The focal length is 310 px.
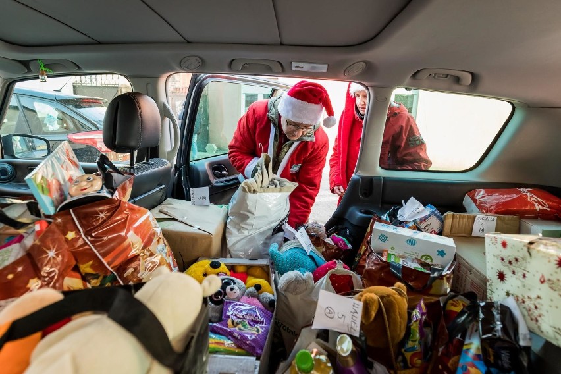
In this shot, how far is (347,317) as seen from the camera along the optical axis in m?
0.97

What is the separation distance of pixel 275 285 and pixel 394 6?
4.46 feet

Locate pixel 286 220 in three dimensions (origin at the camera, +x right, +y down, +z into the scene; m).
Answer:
(0.04, 0.22, 2.02)

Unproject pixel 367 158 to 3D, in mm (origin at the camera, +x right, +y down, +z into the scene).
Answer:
(661, -217, 2328)

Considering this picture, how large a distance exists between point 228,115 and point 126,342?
3030 mm

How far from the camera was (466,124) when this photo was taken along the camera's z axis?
250 centimetres

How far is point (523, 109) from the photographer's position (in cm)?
224

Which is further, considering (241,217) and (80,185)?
(241,217)

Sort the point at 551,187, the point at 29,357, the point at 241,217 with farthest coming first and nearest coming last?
the point at 551,187
the point at 241,217
the point at 29,357

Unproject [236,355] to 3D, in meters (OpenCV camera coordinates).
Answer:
(-0.15, 0.58, 1.05)

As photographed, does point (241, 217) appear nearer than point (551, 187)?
Yes

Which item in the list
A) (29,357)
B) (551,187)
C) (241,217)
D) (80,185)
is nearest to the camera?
(29,357)

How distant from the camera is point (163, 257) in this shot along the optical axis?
134 centimetres

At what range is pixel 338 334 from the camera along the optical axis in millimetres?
1022

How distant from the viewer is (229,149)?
2.44 metres

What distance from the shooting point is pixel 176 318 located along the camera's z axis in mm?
613

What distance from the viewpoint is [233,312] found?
123 centimetres

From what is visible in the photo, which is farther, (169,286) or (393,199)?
(393,199)

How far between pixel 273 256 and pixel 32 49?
206 centimetres

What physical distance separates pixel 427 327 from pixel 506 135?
190 cm

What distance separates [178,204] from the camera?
2.07 m

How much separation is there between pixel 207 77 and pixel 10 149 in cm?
175

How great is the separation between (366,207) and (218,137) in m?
1.77
